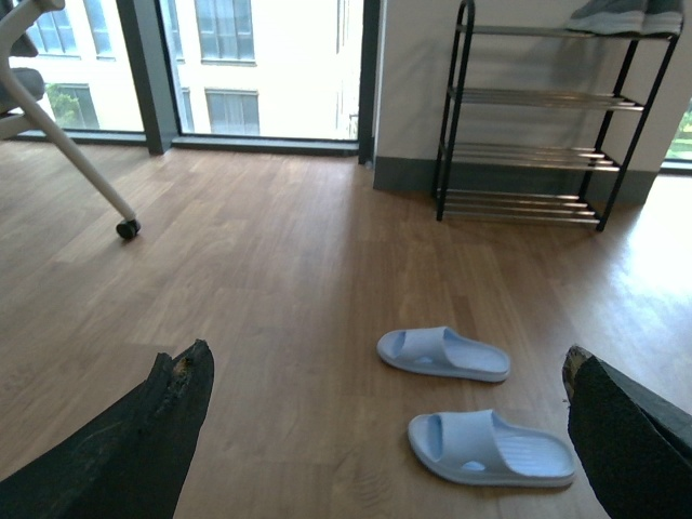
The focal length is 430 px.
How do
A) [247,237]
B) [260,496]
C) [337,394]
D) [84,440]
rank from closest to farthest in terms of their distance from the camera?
[84,440] < [260,496] < [337,394] < [247,237]

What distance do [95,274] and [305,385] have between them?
2.015ft

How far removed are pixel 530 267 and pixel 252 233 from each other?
72.2cm

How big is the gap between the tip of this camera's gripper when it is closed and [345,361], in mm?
694

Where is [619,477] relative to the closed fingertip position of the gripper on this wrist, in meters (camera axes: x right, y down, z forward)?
(0.043, 0.019, -0.021)

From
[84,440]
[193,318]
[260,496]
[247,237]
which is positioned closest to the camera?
[84,440]

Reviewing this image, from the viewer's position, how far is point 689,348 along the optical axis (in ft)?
2.689

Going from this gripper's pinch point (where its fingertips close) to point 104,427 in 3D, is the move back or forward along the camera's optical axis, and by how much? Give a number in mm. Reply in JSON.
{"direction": "back", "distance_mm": 32}

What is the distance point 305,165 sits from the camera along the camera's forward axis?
162.8cm

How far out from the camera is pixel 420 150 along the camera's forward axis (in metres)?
1.293

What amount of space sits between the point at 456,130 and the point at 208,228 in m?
0.768

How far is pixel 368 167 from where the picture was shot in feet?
5.312

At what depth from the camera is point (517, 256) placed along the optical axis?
3.550 feet

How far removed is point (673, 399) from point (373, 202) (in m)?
0.893

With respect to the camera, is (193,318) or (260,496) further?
(193,318)

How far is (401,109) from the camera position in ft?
4.057

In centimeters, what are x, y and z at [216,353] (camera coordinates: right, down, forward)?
(-23.6, 16.1, 79.0)

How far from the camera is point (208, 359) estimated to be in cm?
9.7

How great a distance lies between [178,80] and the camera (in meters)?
1.729

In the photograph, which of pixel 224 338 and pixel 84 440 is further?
pixel 224 338

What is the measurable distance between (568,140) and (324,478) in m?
1.141

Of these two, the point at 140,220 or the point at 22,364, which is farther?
the point at 140,220

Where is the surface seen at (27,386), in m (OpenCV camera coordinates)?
(-0.531, 0.202, 0.714)

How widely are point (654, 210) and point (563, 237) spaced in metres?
0.404

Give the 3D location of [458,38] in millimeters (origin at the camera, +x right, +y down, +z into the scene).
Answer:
(290, -580, 1095)

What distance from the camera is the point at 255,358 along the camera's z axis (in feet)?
2.566

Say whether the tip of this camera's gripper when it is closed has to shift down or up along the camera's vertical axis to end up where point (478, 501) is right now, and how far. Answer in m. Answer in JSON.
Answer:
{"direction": "down", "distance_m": 0.294}
